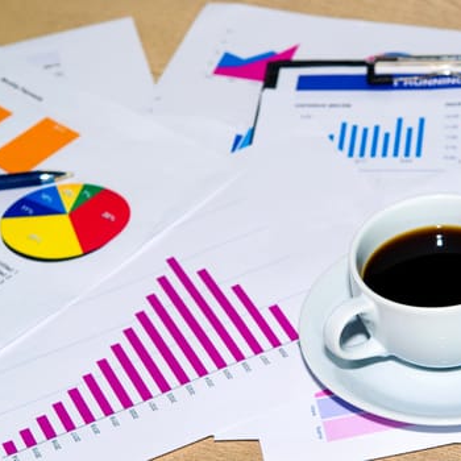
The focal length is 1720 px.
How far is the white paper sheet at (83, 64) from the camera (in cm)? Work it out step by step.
Endpoints: (6, 45), (150, 111)
Physical span: about 10.8 cm
Apparent span = sqrt((150 - 6)^2 + (111 - 45)^2) = 158 px
Distance = focal length * physical span / apparent span = 1720 * 10.8 / 158 = 117.6 cm
